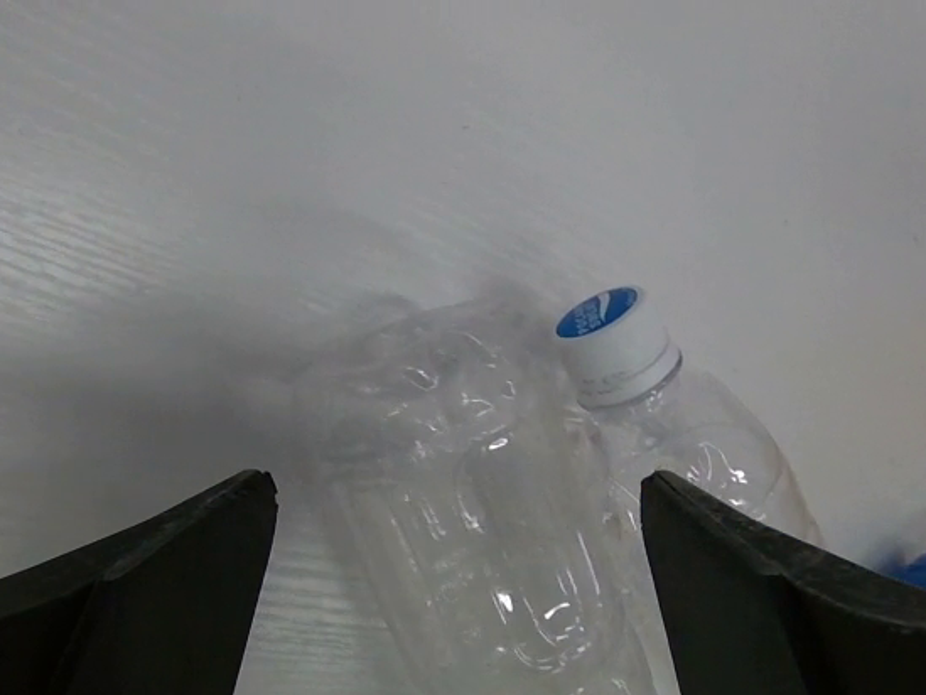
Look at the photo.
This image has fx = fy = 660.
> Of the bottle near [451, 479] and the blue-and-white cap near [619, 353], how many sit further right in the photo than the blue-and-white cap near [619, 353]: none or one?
none
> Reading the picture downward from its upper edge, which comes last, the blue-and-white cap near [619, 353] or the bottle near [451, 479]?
the bottle
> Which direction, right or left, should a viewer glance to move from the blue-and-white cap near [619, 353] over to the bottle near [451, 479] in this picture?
left
